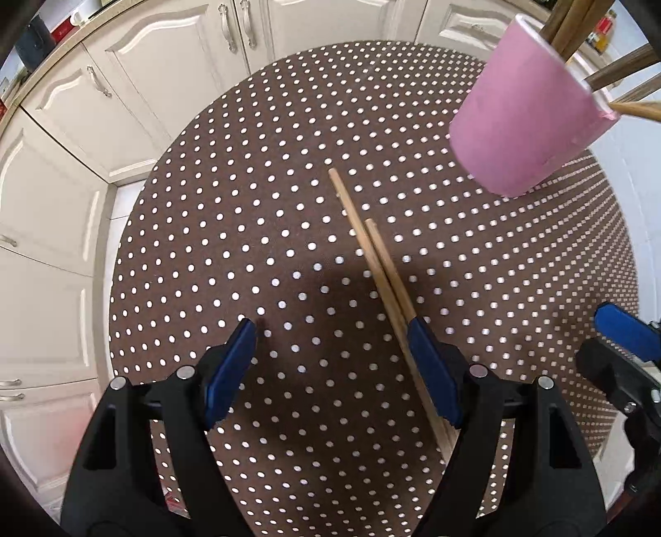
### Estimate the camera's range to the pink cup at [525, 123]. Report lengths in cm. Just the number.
9.1

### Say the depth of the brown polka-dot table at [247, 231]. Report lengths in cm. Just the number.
13.4

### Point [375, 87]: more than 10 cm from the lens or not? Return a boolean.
true

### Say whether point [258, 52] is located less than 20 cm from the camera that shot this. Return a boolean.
false

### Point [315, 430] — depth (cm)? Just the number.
11.0

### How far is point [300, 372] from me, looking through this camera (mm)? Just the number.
118

